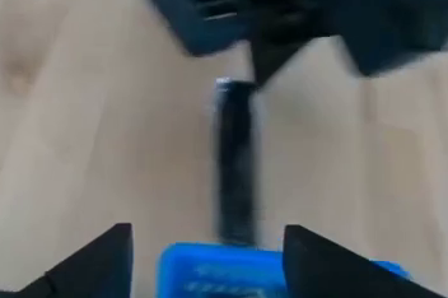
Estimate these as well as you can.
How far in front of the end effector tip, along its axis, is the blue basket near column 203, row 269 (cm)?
Around 6.1 cm to go.
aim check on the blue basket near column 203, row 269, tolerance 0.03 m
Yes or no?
No
